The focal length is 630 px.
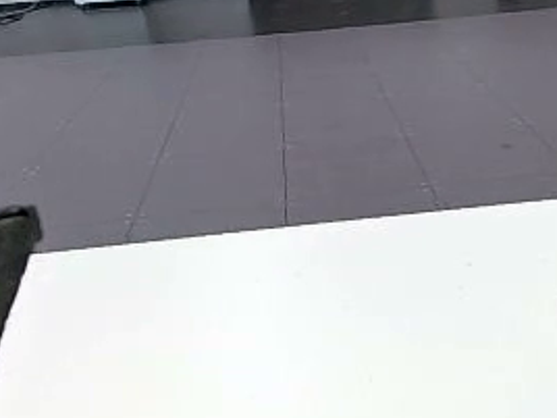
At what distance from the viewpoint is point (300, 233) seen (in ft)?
1.662

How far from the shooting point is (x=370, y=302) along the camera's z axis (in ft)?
1.340

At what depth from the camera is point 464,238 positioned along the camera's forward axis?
0.465 meters

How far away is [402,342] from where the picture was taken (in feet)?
1.214

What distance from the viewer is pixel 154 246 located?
0.518 metres

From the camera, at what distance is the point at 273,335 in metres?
0.396

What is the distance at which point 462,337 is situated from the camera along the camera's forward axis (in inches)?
14.38

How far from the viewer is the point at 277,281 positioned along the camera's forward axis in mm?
448

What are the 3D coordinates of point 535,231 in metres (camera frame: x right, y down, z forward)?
(0.196, 0.017, 0.458)

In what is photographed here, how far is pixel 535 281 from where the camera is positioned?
403mm
